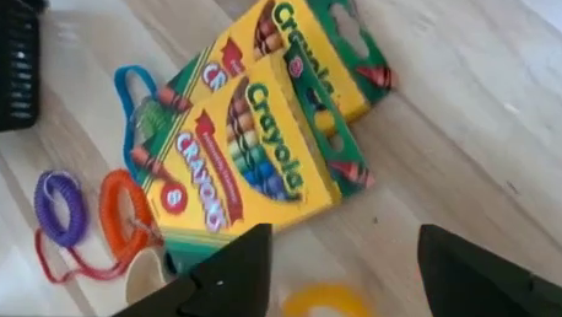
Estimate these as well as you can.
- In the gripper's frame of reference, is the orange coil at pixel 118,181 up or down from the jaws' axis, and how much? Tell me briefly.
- Shift 1.6 in down.
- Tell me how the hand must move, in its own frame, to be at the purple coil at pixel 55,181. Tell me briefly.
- Go 7.4 in left, 1.9 in down and 6.3 in forward.
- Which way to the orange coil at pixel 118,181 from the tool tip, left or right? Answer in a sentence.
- The side of the gripper that the orange coil at pixel 118,181 is on is the left.
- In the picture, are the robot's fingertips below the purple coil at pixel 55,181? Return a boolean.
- True.
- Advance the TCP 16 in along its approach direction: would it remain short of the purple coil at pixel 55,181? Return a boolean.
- False
